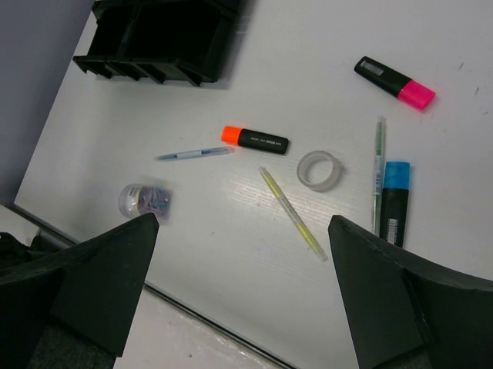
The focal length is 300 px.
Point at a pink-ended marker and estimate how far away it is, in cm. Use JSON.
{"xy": [403, 88], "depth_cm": 35.9}
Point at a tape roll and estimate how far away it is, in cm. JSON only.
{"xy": [319, 155], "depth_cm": 39.1}
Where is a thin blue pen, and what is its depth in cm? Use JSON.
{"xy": [223, 150], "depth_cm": 46.9}
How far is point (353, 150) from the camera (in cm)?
38.5
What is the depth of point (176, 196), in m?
0.494
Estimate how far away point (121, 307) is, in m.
0.112
